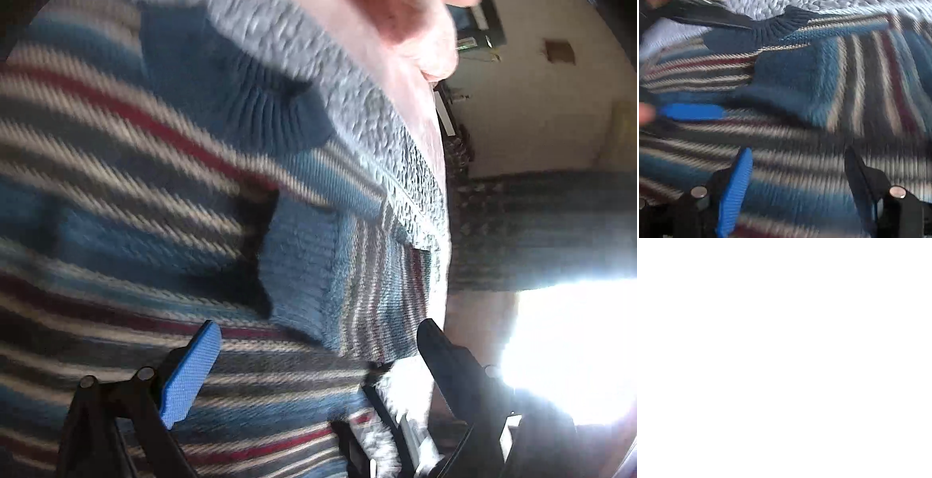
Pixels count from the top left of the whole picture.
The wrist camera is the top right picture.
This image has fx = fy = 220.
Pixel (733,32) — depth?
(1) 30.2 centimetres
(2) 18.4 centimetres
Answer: (1) 30.2 centimetres
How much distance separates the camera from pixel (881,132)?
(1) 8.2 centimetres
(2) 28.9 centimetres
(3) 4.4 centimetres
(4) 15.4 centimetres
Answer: (4) 15.4 centimetres
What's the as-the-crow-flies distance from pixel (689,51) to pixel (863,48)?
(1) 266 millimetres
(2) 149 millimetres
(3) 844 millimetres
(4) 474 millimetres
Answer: (1) 266 millimetres
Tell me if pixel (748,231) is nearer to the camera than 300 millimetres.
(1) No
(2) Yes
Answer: (2) Yes
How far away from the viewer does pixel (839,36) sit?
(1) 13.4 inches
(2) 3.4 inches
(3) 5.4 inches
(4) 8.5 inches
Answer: (4) 8.5 inches
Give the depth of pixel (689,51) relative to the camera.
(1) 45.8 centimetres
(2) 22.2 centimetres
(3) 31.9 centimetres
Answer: (3) 31.9 centimetres
